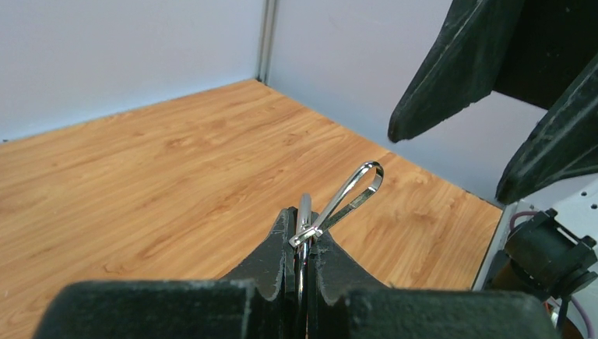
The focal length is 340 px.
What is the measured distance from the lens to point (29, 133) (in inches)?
23.62

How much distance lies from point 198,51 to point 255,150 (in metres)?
0.310

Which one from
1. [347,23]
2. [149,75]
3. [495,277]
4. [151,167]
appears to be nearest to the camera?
[495,277]

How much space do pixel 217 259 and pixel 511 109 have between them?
612 millimetres

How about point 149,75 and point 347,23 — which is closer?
point 149,75

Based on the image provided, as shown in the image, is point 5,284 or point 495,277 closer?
point 5,284

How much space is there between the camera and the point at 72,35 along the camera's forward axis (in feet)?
1.916

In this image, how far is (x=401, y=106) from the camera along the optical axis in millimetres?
131

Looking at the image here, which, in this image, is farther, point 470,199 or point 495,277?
point 470,199

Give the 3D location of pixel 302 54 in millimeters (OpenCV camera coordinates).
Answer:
(9, -307, 904)

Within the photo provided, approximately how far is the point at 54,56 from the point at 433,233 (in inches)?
28.14

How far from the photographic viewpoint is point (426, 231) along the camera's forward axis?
57.4 centimetres

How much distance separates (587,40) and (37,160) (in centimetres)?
67.1

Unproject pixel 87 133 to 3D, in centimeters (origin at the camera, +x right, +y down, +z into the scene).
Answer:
(-38.7, -6.5, 61.7)

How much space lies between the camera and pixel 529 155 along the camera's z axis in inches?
3.96

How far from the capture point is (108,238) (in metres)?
0.444

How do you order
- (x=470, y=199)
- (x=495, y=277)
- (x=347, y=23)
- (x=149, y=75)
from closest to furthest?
(x=495, y=277) < (x=470, y=199) < (x=149, y=75) < (x=347, y=23)

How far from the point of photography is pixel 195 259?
444 mm

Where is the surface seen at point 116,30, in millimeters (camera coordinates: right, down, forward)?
(-342, -261, 635)

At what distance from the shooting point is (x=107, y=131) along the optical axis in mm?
634

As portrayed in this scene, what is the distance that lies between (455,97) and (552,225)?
14.20 inches

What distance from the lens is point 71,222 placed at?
0.454 meters

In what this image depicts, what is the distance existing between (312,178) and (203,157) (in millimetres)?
205
